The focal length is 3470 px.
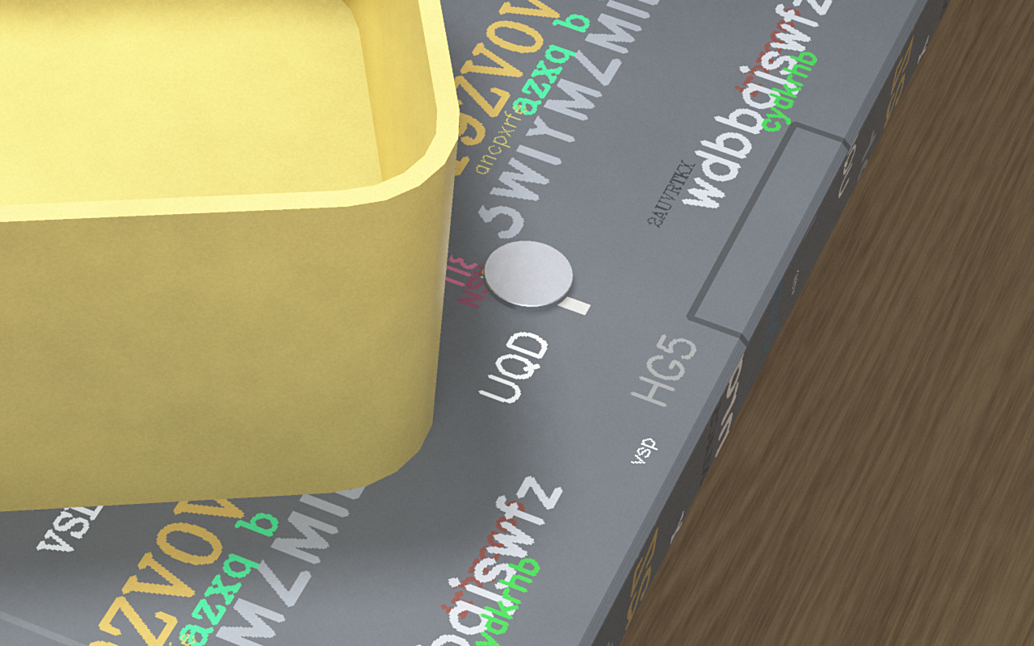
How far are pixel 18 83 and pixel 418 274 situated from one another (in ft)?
0.48

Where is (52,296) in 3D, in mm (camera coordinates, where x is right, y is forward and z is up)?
(-88, 658, 5)

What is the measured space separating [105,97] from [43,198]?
3.4 centimetres

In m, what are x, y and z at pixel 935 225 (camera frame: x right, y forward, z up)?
(0.201, 1.663, 0.047)

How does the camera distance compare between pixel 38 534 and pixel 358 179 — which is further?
pixel 358 179

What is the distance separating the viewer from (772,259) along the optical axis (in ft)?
2.52

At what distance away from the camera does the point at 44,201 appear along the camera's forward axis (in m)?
0.76

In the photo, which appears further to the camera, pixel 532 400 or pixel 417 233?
pixel 532 400

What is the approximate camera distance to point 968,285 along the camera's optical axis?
1638 mm

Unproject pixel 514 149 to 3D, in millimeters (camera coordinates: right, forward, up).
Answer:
(0, 784, 39)

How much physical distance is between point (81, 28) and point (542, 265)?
12.5cm

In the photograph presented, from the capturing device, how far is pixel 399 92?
73.0cm

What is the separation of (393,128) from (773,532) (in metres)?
0.81

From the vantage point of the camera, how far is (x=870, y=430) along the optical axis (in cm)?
157.2

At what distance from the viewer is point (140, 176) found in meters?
0.77

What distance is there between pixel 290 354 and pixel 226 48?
137mm

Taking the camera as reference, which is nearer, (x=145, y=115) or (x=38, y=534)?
(x=38, y=534)

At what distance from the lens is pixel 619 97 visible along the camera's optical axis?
2.620ft

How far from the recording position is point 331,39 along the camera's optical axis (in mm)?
800

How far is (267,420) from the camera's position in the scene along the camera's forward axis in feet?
2.27

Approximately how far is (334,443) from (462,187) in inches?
3.74
